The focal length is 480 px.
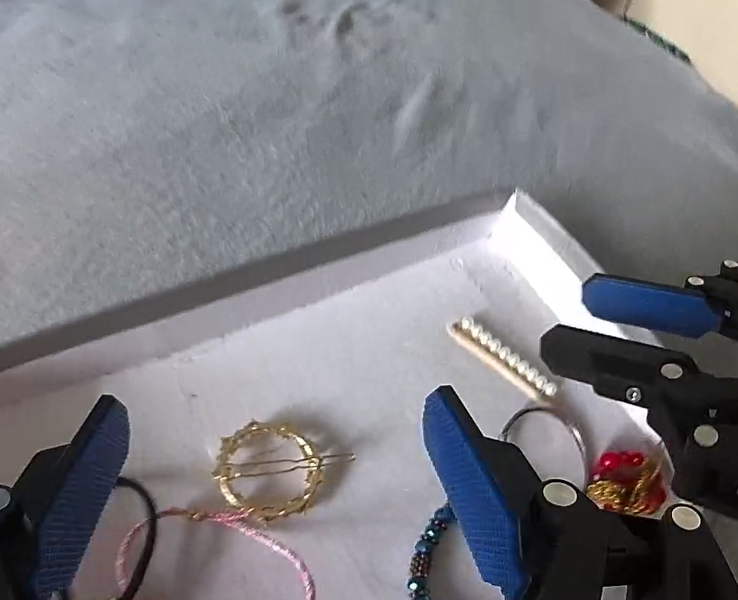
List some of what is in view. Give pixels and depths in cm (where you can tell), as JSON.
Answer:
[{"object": "gold ring-shaped hair clip", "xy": [269, 467]}, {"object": "white shallow tray", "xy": [199, 353], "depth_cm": 19.1}, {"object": "blue bead bracelet", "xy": [450, 589]}, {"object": "pearl hair pin", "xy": [501, 358], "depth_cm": 21.7}, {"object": "black hair tie", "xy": [114, 557]}]

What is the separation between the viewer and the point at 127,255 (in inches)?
8.65

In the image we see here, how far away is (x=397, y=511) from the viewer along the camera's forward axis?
0.557 ft

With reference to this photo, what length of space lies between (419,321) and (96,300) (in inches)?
5.99

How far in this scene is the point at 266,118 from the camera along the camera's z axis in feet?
1.013

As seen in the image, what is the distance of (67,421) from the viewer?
6.28 inches

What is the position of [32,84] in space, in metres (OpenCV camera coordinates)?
(-0.271, -0.180, 0.298)

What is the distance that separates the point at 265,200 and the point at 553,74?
38.6 cm

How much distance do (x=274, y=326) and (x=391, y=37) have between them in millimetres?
363

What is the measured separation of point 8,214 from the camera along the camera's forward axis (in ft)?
0.710

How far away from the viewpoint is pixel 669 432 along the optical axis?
0.360ft

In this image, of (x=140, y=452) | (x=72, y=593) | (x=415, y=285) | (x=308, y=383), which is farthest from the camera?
(x=415, y=285)

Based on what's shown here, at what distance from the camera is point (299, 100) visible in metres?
0.329

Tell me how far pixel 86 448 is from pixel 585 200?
33.9 cm

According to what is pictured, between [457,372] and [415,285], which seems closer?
[457,372]

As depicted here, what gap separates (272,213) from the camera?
25.6cm

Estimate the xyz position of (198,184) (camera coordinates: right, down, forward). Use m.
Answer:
(-0.097, -0.066, 0.259)

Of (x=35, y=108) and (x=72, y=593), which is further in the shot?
(x=35, y=108)
